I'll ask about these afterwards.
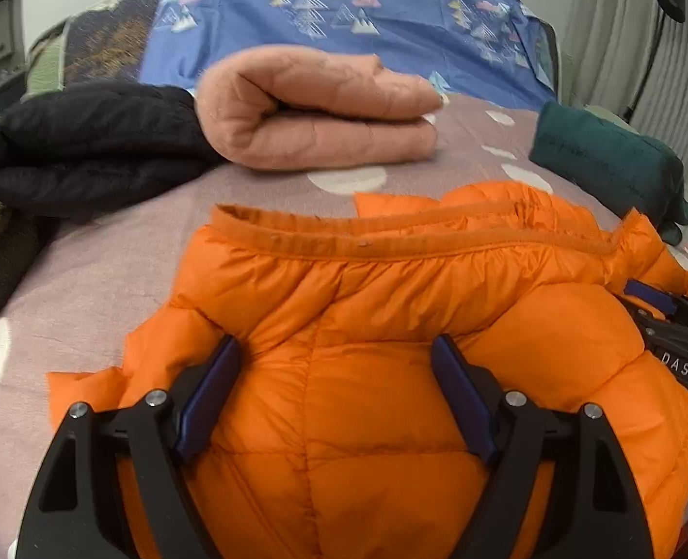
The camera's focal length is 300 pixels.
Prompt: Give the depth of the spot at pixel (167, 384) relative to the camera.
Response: 0.084 metres

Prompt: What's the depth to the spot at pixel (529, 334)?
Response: 0.109 metres

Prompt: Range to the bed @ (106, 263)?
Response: 0.157 metres

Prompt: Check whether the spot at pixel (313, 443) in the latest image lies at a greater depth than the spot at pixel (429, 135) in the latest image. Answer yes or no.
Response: No

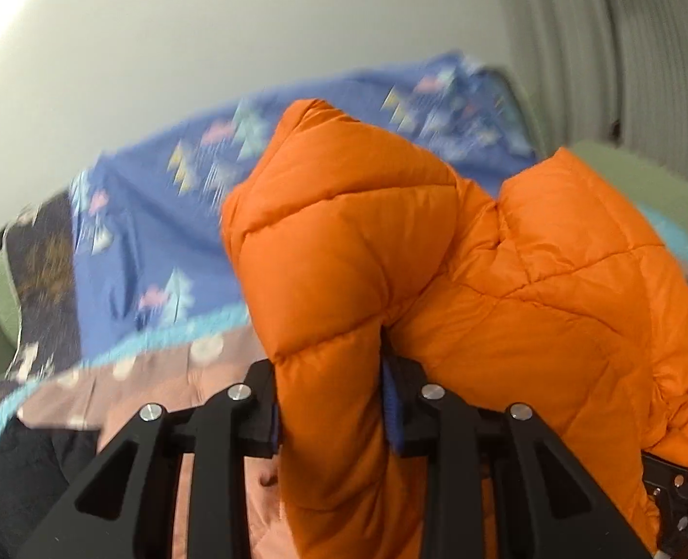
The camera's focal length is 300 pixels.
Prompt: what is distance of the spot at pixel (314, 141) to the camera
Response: 0.102 metres

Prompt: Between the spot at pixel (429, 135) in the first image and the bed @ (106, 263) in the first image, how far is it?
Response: 0.296 metres

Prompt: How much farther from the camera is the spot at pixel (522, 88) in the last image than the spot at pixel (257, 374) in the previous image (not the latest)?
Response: 0.635 metres

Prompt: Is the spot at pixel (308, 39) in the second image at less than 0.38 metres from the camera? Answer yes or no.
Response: No

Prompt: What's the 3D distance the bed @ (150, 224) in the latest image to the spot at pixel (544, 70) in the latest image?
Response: 1.539 metres

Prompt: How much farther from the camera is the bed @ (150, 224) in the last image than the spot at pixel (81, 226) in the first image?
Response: 0.468 metres

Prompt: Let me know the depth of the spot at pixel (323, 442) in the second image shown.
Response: 0.082 metres

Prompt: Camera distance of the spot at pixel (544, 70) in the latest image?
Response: 0.798 metres

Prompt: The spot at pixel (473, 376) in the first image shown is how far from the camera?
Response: 0.088 metres

